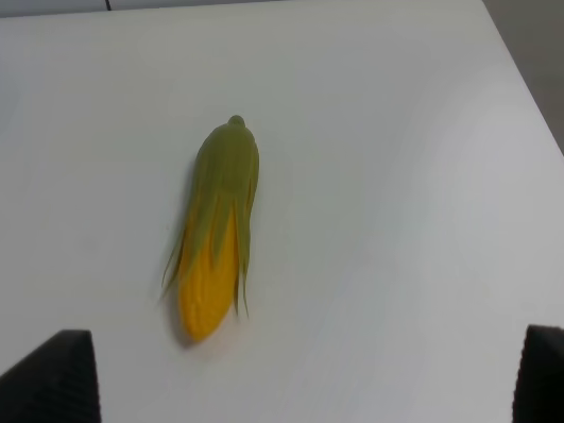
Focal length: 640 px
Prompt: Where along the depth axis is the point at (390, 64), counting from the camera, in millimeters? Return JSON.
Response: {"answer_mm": 606}

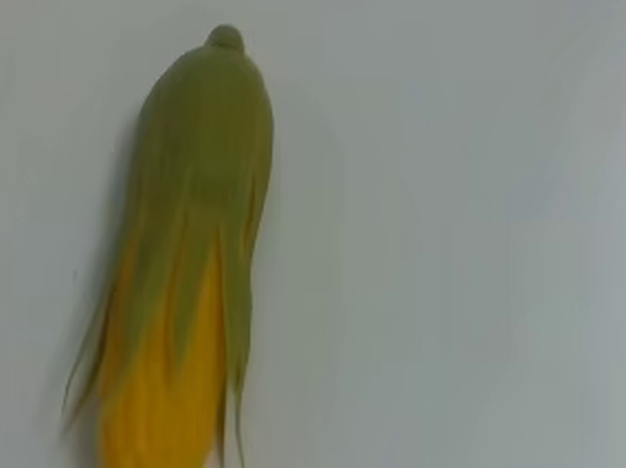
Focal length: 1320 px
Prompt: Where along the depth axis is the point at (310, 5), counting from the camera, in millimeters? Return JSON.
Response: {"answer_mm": 553}

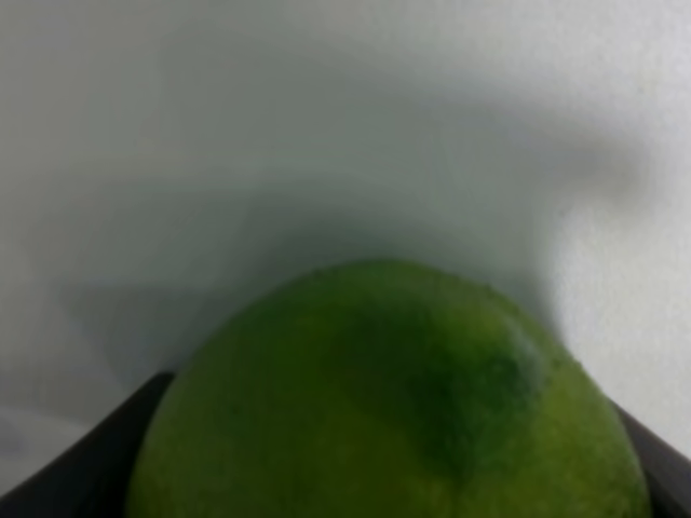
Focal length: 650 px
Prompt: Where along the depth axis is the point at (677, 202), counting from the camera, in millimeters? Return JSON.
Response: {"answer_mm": 90}

